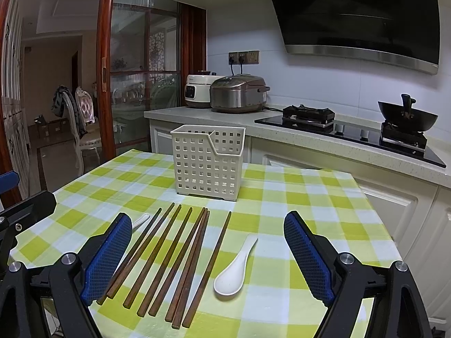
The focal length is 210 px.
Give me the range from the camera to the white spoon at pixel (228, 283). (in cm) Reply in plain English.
The camera is separated from the white spoon at pixel (228, 283) by 23.6 centimetres.
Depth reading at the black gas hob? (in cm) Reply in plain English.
The camera sees the black gas hob at a depth of 64.7 centimetres.
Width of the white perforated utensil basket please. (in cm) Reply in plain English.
The white perforated utensil basket measures 14.5 centimetres across.
